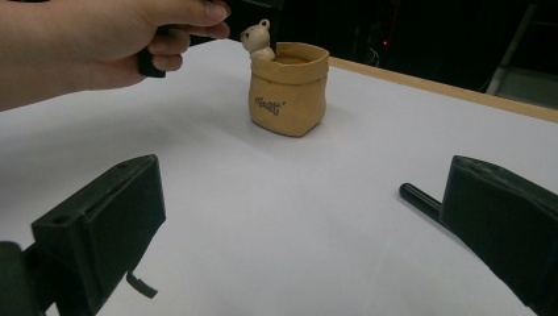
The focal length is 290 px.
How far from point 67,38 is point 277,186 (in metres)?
0.19

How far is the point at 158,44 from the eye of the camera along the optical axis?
245 mm

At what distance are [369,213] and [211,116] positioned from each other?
0.21 m

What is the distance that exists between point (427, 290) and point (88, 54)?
283 mm

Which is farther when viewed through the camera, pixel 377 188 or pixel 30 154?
pixel 30 154

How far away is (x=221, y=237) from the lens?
0.650 ft

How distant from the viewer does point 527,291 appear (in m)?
0.07

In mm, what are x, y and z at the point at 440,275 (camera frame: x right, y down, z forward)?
(98, 71, 172)

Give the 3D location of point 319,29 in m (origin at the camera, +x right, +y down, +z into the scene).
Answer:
(0.195, -0.610, 1.358)

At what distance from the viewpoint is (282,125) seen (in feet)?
0.95

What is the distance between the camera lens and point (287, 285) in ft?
0.56

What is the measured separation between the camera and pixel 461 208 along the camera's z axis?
8.2 centimetres

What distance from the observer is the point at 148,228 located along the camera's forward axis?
0.257ft

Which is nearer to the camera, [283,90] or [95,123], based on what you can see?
[283,90]

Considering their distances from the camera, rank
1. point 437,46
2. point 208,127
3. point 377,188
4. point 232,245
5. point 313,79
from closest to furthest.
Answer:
point 232,245, point 377,188, point 313,79, point 208,127, point 437,46

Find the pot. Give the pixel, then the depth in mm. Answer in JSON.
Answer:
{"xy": [287, 90], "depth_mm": 269}

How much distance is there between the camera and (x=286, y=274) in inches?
6.88

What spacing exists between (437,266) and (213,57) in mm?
476
